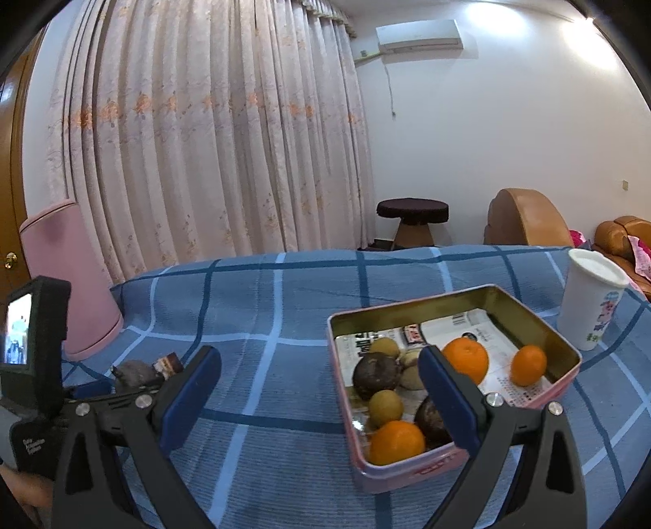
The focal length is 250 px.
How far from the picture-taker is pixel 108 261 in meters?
0.706

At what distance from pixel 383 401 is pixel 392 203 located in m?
2.068

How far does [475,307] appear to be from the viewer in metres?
0.250

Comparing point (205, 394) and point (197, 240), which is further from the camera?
point (197, 240)

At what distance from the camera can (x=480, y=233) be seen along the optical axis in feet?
6.711

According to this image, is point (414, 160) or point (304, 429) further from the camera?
point (414, 160)

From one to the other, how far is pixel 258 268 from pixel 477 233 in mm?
2435

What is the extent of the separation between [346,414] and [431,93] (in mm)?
2601

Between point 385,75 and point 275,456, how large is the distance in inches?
109.65

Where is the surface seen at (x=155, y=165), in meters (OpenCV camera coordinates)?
(-0.666, -0.466, 0.785)

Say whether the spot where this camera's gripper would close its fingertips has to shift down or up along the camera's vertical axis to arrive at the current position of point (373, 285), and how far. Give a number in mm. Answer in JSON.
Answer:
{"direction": "up", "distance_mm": 28}

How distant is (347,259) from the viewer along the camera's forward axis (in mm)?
316

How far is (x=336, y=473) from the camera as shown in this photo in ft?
0.425

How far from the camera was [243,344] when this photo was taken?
0.859 ft

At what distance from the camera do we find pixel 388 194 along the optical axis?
240.4 centimetres

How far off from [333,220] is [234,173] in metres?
1.005

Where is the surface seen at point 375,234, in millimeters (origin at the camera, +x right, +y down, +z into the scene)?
(621, -472, 2622)

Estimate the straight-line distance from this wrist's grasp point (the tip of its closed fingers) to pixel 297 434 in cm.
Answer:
8.9

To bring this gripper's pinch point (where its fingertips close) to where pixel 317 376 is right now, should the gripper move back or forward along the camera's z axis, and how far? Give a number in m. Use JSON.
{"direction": "forward", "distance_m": 0.089}

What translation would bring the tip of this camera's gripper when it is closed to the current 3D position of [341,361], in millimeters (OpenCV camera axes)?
(21, 41, 95)

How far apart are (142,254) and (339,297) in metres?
0.943

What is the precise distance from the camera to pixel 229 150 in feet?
3.595

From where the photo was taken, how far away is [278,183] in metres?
1.408

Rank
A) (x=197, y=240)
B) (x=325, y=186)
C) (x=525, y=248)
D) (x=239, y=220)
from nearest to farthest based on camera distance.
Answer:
(x=525, y=248) < (x=197, y=240) < (x=239, y=220) < (x=325, y=186)

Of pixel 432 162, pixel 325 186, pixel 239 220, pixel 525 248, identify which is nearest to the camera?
pixel 525 248

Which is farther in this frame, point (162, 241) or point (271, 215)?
point (271, 215)

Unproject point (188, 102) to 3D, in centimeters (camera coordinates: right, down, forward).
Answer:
(-62.4, -84.7, 85.6)
